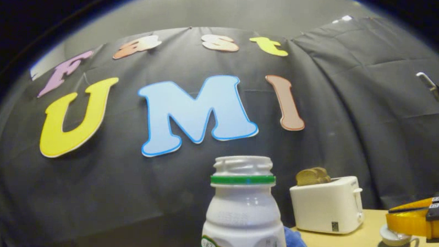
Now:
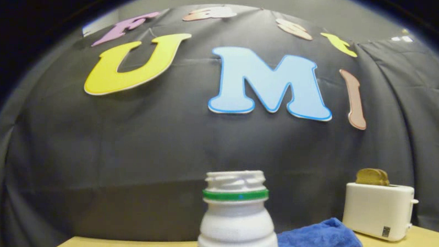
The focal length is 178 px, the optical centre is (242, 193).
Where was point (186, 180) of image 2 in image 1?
[141, 219]
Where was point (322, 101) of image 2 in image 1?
[246, 117]
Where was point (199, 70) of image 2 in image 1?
[130, 116]
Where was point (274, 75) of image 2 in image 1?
[196, 104]
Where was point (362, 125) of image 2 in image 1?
[299, 126]
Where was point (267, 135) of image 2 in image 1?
[198, 166]
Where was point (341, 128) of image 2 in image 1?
[276, 136]
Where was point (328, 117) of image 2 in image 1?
[255, 131]
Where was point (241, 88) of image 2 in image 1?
[167, 127]
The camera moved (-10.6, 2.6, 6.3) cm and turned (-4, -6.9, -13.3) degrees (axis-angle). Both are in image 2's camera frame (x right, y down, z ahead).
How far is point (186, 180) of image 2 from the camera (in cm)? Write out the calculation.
In image 1: (141, 219)
Lens distortion: too large to triangulate
Estimated depth ≈ 42.3 cm
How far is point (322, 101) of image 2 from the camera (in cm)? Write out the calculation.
In image 1: (246, 117)
Lens distortion: too large to triangulate
Estimated depth ≈ 46.4 cm
